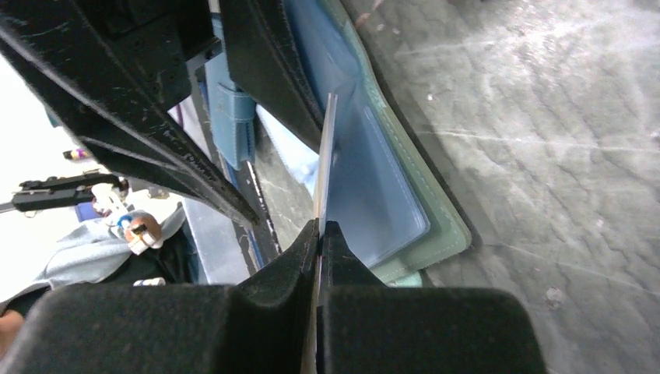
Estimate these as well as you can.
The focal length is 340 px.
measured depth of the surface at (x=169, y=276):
105.8 cm
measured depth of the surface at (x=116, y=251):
100.1 cm
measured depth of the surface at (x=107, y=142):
13.9 cm
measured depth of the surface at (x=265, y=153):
26.7 cm
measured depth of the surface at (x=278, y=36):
14.7 cm
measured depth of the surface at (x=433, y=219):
13.0 cm
